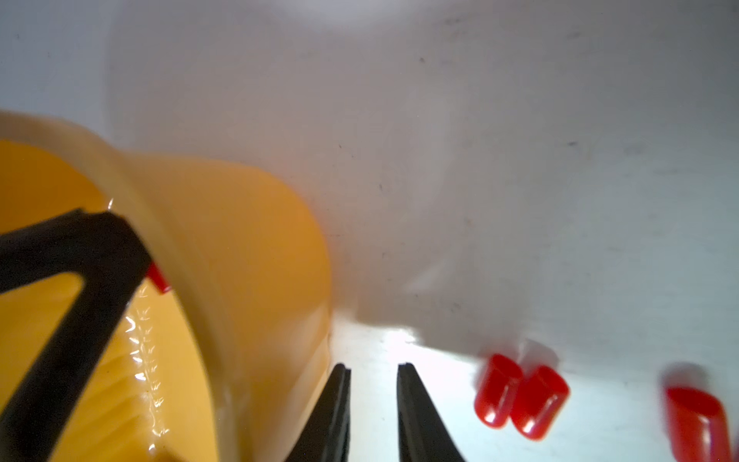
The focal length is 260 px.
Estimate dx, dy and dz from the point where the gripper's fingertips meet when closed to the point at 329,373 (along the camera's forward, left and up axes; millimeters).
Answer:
(26, 19, -12)

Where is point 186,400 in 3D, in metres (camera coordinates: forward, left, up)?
(0.168, 0.118, -0.104)

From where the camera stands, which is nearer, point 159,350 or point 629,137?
point 629,137

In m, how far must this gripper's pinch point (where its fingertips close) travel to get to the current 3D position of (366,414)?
0.04

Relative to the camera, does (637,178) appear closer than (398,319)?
Yes

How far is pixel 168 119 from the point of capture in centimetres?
12.6

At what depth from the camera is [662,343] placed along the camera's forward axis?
0.266 feet

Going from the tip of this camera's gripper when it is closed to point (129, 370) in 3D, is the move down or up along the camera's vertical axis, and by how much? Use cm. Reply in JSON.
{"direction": "down", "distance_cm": 3.7}

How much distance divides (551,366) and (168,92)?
19.5cm

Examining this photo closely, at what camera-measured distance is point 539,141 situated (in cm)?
8.0

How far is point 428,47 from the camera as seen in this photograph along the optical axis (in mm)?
85

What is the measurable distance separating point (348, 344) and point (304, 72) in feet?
0.35

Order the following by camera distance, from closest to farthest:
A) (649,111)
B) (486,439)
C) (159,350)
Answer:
(649,111) → (486,439) → (159,350)

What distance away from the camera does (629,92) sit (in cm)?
7.2

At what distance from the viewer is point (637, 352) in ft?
0.28

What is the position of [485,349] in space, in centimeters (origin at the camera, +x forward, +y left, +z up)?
(9.9, -4.5, -4.3)

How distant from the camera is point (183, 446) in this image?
0.587 ft

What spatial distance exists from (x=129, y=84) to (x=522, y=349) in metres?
0.21

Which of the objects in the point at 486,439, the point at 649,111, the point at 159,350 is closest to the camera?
the point at 649,111

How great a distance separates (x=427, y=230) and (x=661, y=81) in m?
0.07

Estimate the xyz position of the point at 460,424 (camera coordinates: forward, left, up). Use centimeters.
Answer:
(10.9, -3.9, -7.7)

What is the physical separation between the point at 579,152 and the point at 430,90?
0.161 feet

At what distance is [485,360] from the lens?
10.0 cm

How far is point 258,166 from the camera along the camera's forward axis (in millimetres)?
114

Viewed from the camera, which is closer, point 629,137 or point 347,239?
point 629,137

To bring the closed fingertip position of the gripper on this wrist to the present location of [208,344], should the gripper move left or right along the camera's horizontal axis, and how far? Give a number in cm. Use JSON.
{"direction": "left", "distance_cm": 3.8}
